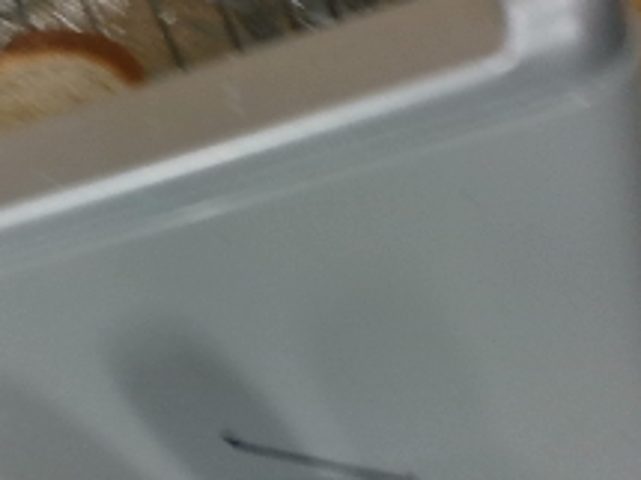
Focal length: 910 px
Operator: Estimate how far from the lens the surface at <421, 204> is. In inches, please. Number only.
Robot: 6.4
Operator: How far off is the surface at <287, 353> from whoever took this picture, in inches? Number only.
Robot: 7.2
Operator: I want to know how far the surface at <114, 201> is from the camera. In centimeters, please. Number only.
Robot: 16.3
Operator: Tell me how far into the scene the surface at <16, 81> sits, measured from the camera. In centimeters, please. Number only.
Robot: 25.4
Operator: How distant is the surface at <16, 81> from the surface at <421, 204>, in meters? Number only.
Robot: 0.143
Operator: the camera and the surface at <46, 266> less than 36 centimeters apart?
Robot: yes
